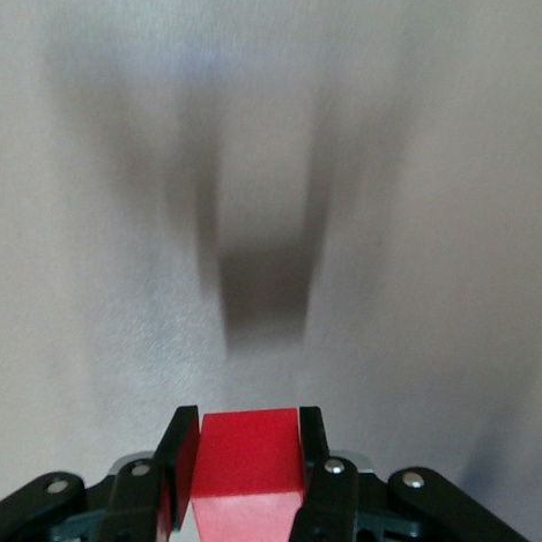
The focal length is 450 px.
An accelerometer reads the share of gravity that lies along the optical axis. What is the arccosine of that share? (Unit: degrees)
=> 27
